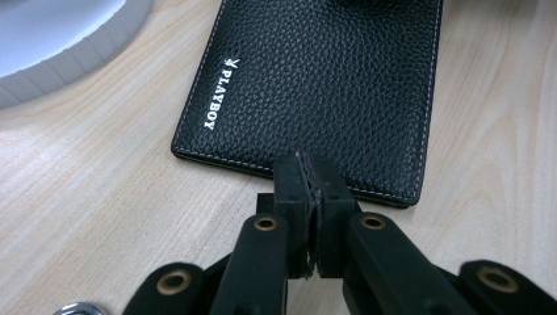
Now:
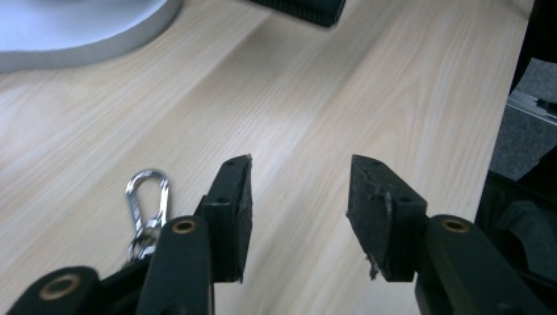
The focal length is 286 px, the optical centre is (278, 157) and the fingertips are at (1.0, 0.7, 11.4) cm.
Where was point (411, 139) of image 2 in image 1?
[517, 216]
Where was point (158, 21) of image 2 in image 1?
[115, 34]
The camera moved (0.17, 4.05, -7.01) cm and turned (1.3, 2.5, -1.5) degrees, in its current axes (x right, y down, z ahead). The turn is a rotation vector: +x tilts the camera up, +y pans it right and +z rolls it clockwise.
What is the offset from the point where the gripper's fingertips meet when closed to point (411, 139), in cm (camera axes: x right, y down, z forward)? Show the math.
Match in image 1: (517, 216)
Lens distortion: small
Without the rotation = (517, 216) rotated by (-1.3, -2.5, 1.5) degrees = (496, 227)
Parallax in y = 227 - 139 = 88 px
Pixels from centre = 227 - 157 = 70 px
Depth = (focal length * move down - pixels from centre * move ahead) / parallax = (286 * 4.05 - 70 * (-7.01)) / 88 = (1158.3 - (-490.7)) / 88 = 1649 / 88 = 18.7 cm
Right of the camera = (x - centre x) * depth / focal length = (411 - 278) * 18.7 / 286 = 8.7 cm
Down from the camera = (y - centre y) * depth / focal length = (139 - 157) * 18.7 / 286 = -1.2 cm
From the fingertips = (right, down, depth) - fingertips = (8.7, -1.2, 18.7) - (1.0, 0.7, 11.4) = (7.7, -1.9, 7.3) cm
Between the fingers? no
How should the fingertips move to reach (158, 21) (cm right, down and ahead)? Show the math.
Match in image 1: (115, 34)
Lens distortion: small
Without the rotation = (115, 34) rotated by (-1.3, -2.5, 1.5) degrees = (103, 34)
Parallax in x = 103 - 158 = -55 px
Pixels from centre = 103 - 278 = -175 px
Depth = (focal length * move right - pixels from centre * move ahead) / parallax = (286 * 0.17 - (-175) * (-7.01)) / (-55) = (48.62 - 1226.75) / (-55) = -1178.13 / (-55) = 21.4 cm
Right of the camera = (x - centre x) * depth / focal length = (158 - 278) * 21.4 / 286 = -9.0 cm
Down from the camera = (y - centre y) * depth / focal length = (21 - 157) * 21.4 / 286 = -10.2 cm
From the fingertips = (right, down, depth) - fingertips = (-9.0, -10.2, 21.4) - (1.0, 0.7, 11.4) = (-10.0, -10.9, 10.0) cm
Between the fingers? no
